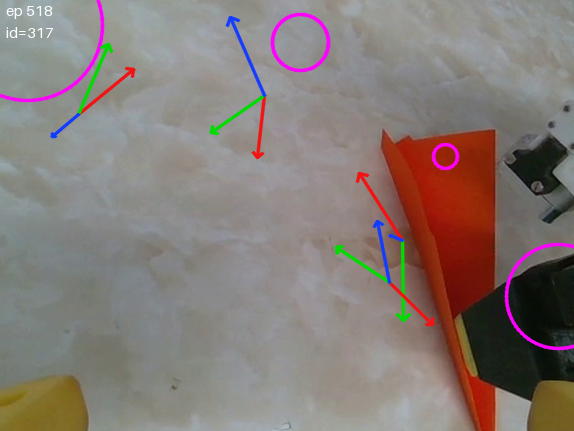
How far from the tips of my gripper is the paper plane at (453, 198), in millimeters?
242 mm
